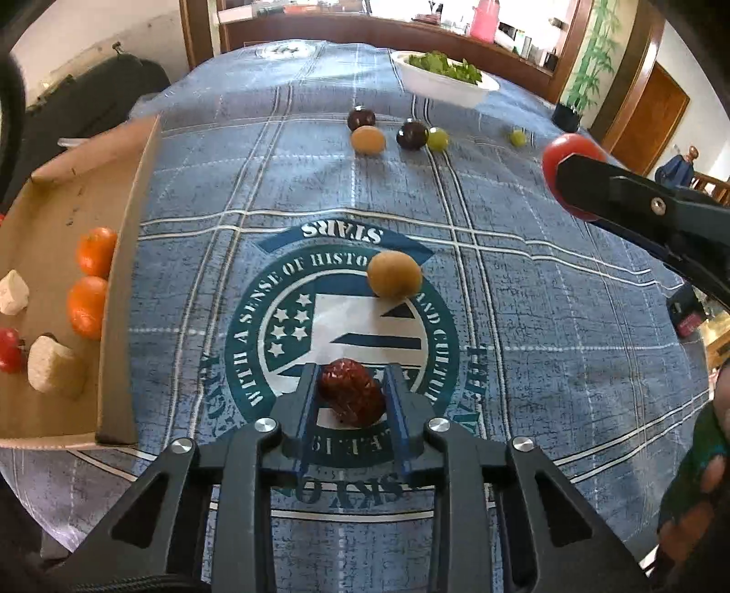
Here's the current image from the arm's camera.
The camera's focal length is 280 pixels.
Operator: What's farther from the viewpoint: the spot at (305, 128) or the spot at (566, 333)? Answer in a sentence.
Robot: For the spot at (305, 128) versus the spot at (566, 333), the deeper object is the spot at (305, 128).
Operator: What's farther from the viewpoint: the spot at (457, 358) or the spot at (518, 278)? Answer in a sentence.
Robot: For the spot at (457, 358) versus the spot at (518, 278), the deeper object is the spot at (518, 278).
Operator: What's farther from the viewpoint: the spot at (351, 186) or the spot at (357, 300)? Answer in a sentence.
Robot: For the spot at (351, 186) versus the spot at (357, 300), the deeper object is the spot at (351, 186).
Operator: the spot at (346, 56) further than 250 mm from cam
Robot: Yes
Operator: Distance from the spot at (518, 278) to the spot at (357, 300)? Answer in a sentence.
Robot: The Euclidean distance from the spot at (357, 300) to the spot at (518, 278) measures 111 mm.
